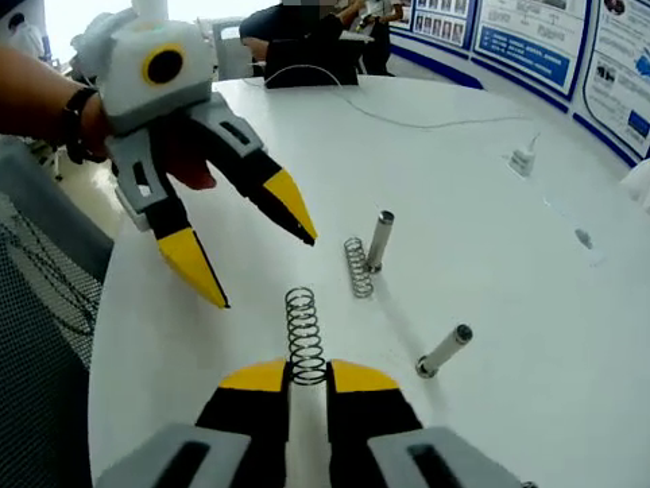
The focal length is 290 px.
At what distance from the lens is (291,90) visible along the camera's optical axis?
1.864 ft

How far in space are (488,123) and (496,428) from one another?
645 millimetres

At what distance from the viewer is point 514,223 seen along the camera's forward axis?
0.301m

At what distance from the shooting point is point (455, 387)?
171 mm

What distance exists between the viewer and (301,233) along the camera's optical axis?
17.4cm

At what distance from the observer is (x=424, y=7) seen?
2411 mm

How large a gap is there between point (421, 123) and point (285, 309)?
17.54 inches

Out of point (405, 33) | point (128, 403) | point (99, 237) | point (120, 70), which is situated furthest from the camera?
point (405, 33)

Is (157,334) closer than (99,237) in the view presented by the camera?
Yes

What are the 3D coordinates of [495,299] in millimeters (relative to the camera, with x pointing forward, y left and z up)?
(224, -157, -53)

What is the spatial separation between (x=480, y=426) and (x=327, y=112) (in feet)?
1.667

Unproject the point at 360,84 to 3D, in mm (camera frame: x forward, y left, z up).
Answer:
(641, -97, 407)

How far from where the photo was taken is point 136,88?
118mm

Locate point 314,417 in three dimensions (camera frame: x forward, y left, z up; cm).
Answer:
(15.5, 0.5, -11.0)

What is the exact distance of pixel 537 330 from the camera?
0.200 meters

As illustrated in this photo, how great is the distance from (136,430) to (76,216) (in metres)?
0.200

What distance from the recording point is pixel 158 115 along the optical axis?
150 millimetres

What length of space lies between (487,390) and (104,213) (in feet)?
6.298

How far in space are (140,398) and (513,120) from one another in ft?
3.077

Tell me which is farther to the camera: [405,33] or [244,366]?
[405,33]

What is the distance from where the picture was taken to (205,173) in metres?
0.199

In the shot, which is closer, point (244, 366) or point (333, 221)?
point (244, 366)

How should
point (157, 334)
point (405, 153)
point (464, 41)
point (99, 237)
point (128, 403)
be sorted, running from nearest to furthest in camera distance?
point (128, 403) → point (157, 334) → point (99, 237) → point (405, 153) → point (464, 41)
